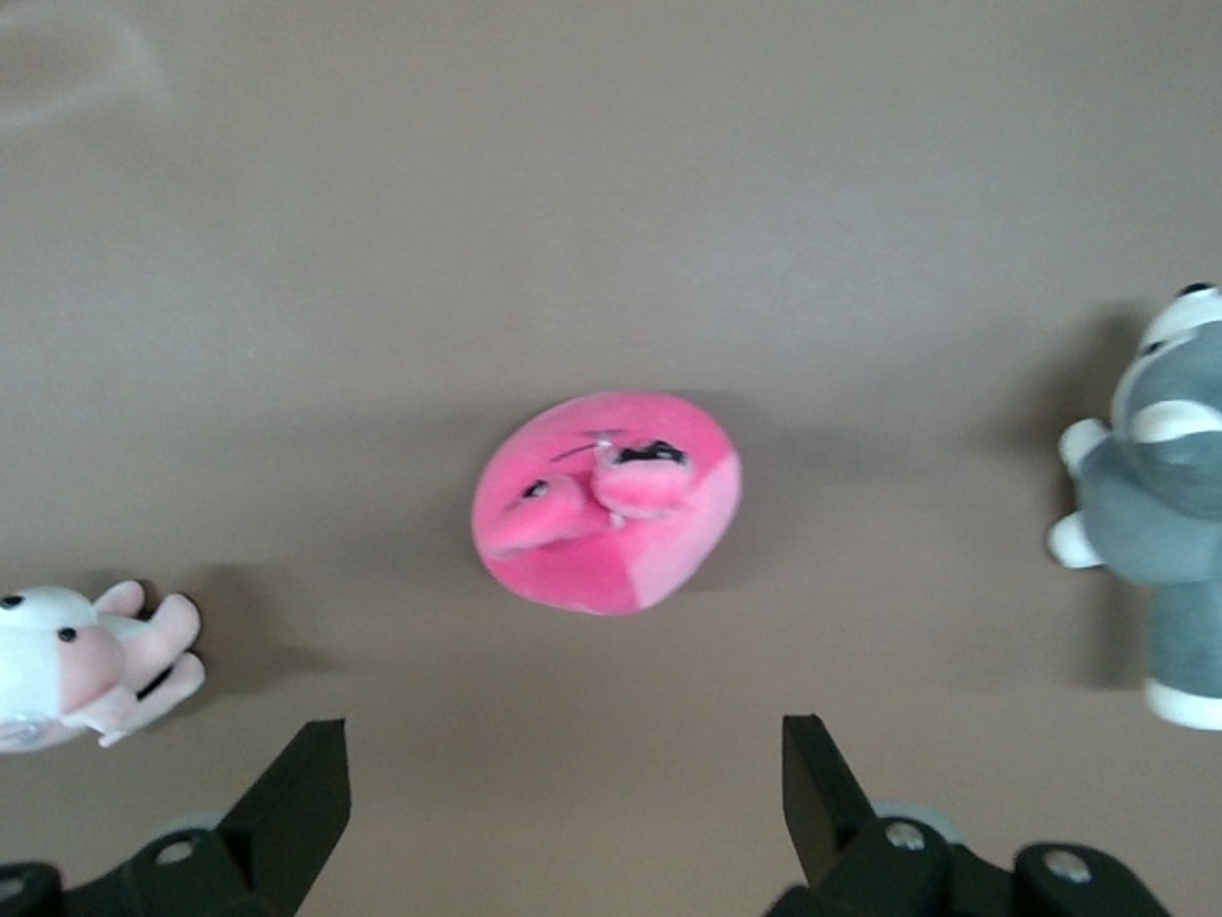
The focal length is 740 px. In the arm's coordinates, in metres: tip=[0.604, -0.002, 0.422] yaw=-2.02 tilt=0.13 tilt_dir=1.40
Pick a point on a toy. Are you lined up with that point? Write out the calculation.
Toy: pixel (1148, 476)
Going straight down, the gripper lands at: (648, 506)
Gap right in the image ~ 0.289 m
Gap up in the image ~ 0.007 m
Image right, in the arm's axes = (cos(yaw), sin(yaw)) = (cos(-2.02), sin(-2.02)) = (-0.434, -0.901)
Image up, in the arm's axes = (-sin(yaw), cos(yaw)) = (0.901, -0.434)
Move = gap right * image right + gap up * image up = 0.289 * (-0.434, -0.901) + 0.007 * (0.901, -0.434) = (-0.119, -0.263) m
Goal = tip + move = (0.604, -0.002) + (-0.119, -0.263) = (0.485, -0.265) m
Length of the move = sqrt((-0.119)**2 + (-0.263)**2) = 0.289 m
Lined up (within 0.02 m)? 0.289 >= 0.02, so no
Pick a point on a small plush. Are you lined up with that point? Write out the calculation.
Small plush: pixel (608, 497)
Going straight down, the gripper lands at: (648, 506)
Gap right in the image ~ -0.022 m
Gap up in the image ~ 0.004 m
Image right, in the arm's axes = (cos(yaw), sin(yaw)) = (cos(-2.02), sin(-2.02)) = (-0.434, -0.901)
Image up, in the arm's axes = (-sin(yaw), cos(yaw)) = (0.901, -0.434)
Move = gap right * image right + gap up * image up = -0.022 * (-0.434, -0.901) + 0.004 * (0.901, -0.434) = (0.013, 0.018) m
Goal = tip + move = (0.604, -0.002) + (0.013, 0.018) = (0.617, 0.016) m
Length of the move = sqrt(0.013**2 + 0.018**2) = 0.022 m
Lined up (within 0.02 m)? 0.022 >= 0.02, so no
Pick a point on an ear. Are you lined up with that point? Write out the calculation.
Ear: pixel (545, 514)
Going straight down, the gripper lands at: (648, 506)
Gap right in the image ~ -0.054 m
Gap up in the image ~ -0.003 m
Image right, in the arm's axes = (cos(yaw), sin(yaw)) = (cos(-2.02), sin(-2.02)) = (-0.434, -0.901)
Image up, in the arm's axes = (-sin(yaw), cos(yaw)) = (0.901, -0.434)
Move = gap right * image right + gap up * image up = -0.054 * (-0.434, -0.901) + (-0.003) * (0.901, -0.434) = (0.021, 0.050) m
Goal = tip + move = (0.604, -0.002) + (0.021, 0.050) = (0.625, 0.048) m
Length of the move = sqrt(0.021**2 + 0.050**2) = 0.054 m
Lined up (within 0.02 m)? 0.054 >= 0.02, so no
